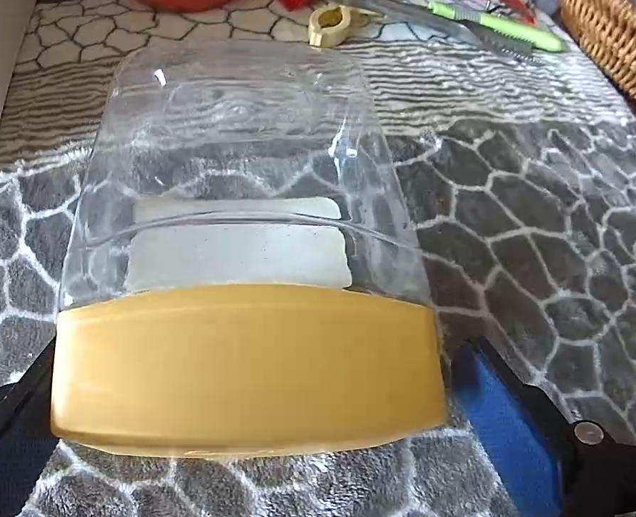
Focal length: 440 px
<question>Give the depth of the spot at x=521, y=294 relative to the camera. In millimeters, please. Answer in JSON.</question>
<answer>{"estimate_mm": 176}</answer>
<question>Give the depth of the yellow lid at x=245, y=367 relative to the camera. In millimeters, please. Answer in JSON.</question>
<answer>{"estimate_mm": 79}</answer>
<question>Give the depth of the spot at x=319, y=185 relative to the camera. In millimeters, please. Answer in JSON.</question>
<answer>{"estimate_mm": 188}</answer>
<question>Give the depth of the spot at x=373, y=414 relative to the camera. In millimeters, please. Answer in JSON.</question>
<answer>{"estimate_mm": 84}</answer>
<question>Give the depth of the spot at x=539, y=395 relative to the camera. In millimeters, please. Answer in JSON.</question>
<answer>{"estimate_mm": 85}</answer>
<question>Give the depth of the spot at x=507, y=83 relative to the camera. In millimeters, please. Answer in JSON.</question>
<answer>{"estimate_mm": 262}</answer>
